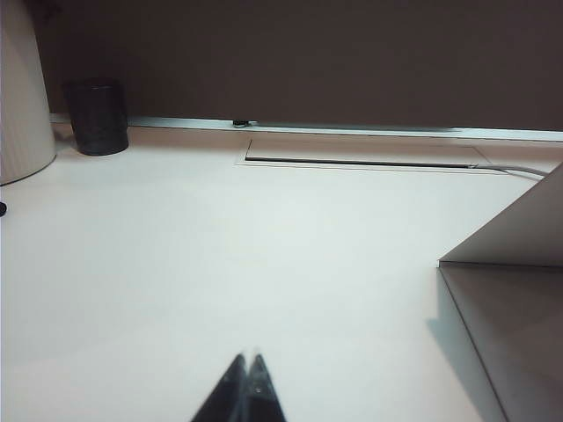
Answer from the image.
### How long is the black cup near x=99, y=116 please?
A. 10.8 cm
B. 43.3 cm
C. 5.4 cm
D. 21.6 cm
A

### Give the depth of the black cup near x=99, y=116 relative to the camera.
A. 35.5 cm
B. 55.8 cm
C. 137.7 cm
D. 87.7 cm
B

